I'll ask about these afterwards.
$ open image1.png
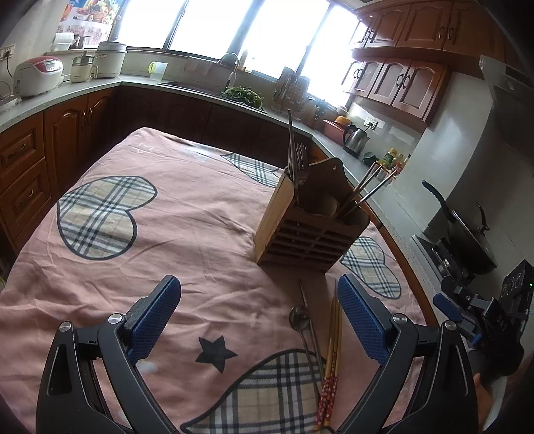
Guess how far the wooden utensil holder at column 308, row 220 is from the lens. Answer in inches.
10.7
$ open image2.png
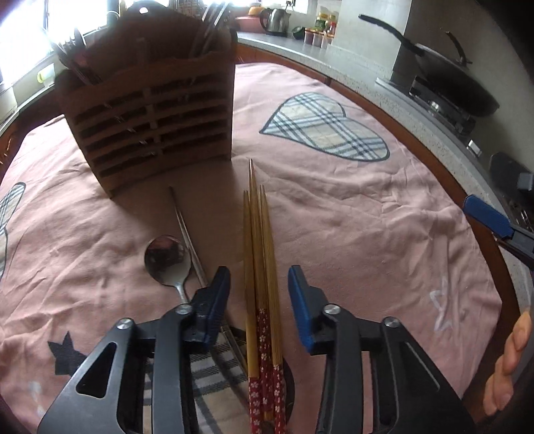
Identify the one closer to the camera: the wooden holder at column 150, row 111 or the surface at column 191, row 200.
wooden holder at column 150, row 111
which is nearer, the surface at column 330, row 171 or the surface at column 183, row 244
surface at column 183, row 244
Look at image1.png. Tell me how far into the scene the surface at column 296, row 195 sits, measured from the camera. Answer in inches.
9.7
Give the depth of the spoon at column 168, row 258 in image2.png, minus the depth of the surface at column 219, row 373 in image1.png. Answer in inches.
-1.7
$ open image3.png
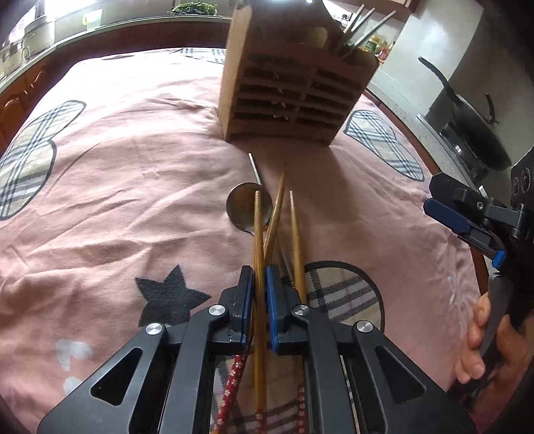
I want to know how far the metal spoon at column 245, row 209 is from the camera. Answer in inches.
6.0
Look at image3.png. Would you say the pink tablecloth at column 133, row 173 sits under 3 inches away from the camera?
no
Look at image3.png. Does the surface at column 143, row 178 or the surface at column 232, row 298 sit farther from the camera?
surface at column 143, row 178
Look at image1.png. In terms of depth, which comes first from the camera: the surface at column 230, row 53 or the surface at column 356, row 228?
surface at column 356, row 228
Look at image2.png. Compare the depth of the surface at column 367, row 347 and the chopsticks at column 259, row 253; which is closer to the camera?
surface at column 367, row 347
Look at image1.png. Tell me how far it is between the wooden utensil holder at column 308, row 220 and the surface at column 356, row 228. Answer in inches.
3.5
